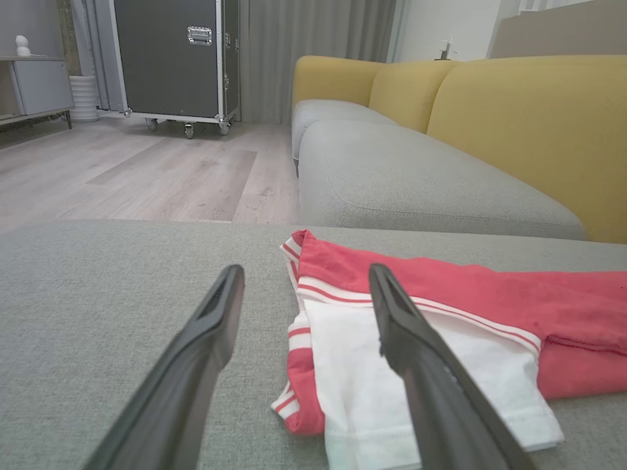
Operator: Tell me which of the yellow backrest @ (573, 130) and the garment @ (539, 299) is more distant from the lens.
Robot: The yellow backrest.
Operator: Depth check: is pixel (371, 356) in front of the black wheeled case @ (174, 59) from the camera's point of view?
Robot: Yes.
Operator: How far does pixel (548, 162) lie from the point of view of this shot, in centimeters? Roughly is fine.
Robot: ~84 centimeters.
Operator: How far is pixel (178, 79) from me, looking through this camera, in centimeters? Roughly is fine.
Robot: ~224 centimeters.
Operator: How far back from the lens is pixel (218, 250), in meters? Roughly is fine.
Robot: ~0.32 meters.
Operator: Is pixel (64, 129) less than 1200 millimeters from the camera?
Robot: No.
